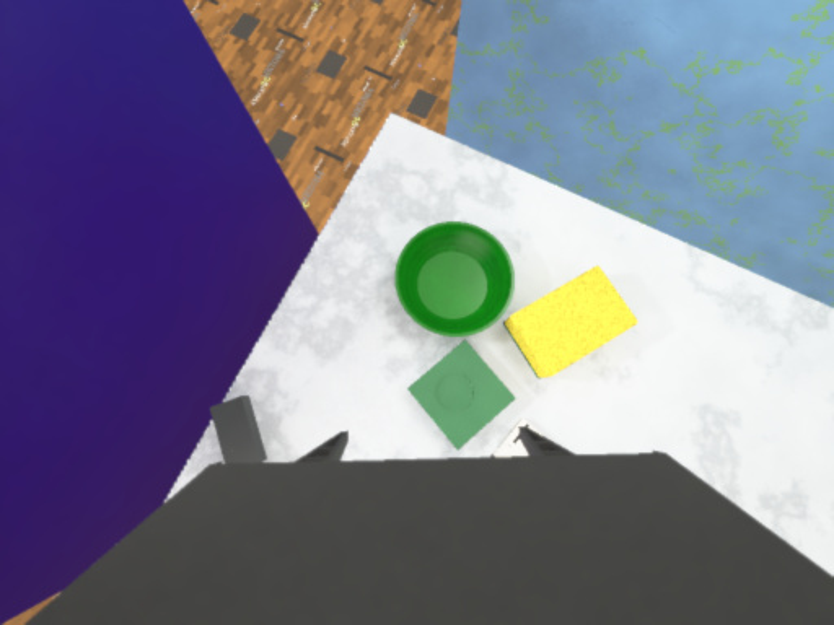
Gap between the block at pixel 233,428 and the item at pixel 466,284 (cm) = 18.4 centimeters
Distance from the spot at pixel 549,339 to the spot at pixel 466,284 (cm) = 10.6 centimeters
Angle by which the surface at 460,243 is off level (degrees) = 49 degrees
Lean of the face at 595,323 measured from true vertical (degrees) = 90 degrees
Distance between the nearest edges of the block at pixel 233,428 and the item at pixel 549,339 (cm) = 27.9 centimeters
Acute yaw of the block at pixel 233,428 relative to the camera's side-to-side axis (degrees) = 69 degrees
